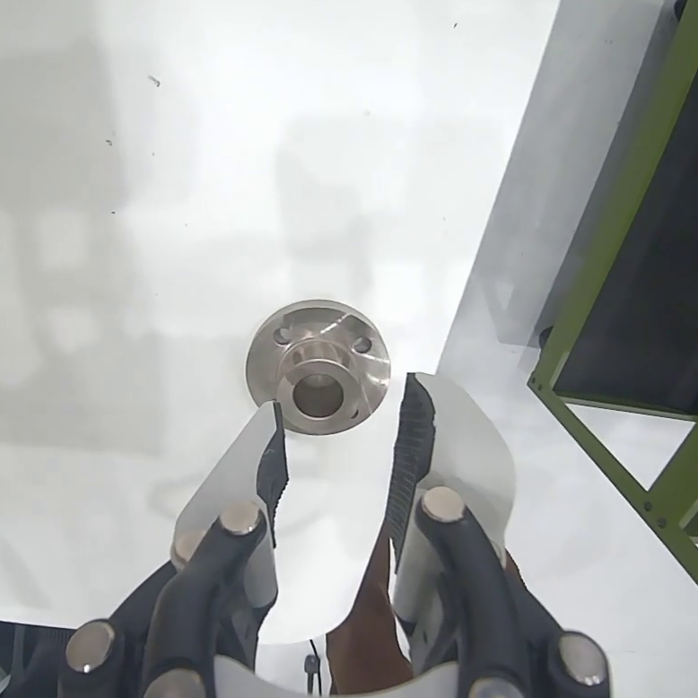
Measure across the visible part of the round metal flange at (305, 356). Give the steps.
Real size ≈ 5.3 cm
Opposite edges: (263, 324), (375, 409)
Size in pixels = sqrt((375 - 263)^2 + (409 - 324)^2) = 141 px
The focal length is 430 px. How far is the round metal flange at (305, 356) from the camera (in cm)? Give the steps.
Distance = focal length * real size / size in pixels = 430 * 5.3 / 141 = 16.2 cm
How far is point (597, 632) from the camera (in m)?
1.377
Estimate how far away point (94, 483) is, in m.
0.197
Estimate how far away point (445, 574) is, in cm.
7.5
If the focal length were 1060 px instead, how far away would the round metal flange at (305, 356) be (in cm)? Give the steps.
Distance = focal length * real size / size in pixels = 1060 * 5.3 / 141 = 39.8 cm
